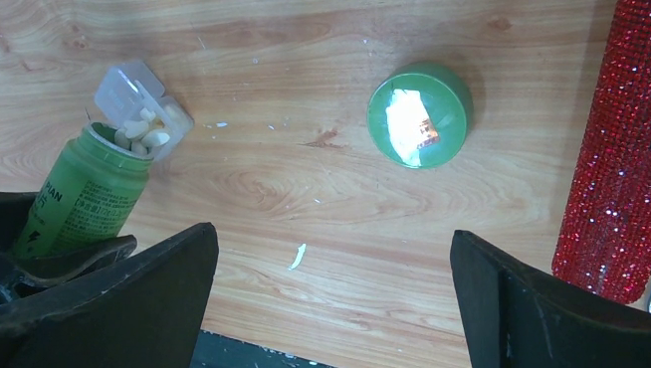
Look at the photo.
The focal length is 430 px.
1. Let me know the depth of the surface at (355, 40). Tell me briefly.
Estimated at 214 millimetres.
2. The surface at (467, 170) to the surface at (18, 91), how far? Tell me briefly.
About 366 millimetres, straight-line.
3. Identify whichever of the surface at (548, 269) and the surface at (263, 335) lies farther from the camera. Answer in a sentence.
The surface at (263, 335) is more distant.
